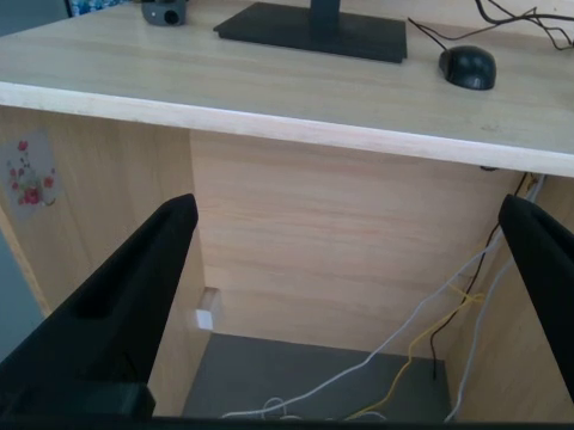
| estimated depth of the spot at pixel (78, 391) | 6.6 cm |
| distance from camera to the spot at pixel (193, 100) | 30.4 cm |
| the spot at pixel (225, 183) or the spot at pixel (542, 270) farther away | The spot at pixel (225, 183) |
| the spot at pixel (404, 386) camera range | 106.8 cm |
